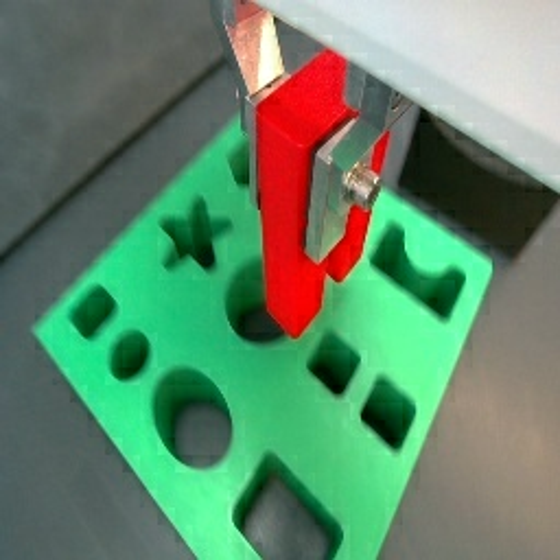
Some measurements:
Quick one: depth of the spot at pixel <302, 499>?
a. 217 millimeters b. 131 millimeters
a. 217 millimeters
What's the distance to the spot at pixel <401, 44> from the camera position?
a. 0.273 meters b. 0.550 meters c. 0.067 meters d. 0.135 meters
c. 0.067 meters
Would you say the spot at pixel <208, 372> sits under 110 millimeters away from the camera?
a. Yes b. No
b. No
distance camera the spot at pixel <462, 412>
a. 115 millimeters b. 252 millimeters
b. 252 millimeters
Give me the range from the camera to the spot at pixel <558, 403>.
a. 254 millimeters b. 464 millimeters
a. 254 millimeters
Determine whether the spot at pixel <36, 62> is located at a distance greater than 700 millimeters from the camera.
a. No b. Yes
a. No
